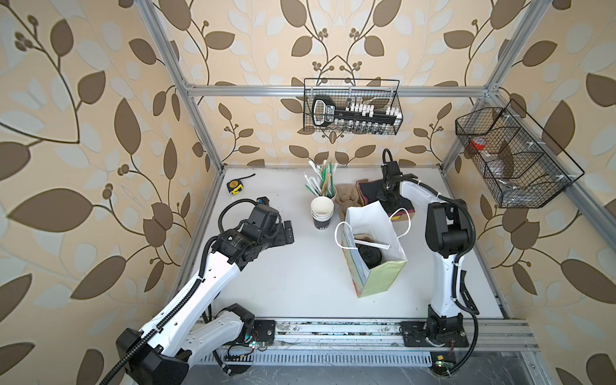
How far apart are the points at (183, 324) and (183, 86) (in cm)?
85.7
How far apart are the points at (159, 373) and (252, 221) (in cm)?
30.0
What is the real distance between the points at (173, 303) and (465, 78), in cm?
114.5
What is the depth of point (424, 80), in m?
0.910
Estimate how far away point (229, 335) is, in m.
0.601
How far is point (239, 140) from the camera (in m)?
1.138
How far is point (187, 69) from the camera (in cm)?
89.0
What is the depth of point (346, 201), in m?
1.035
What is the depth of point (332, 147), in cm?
116.8
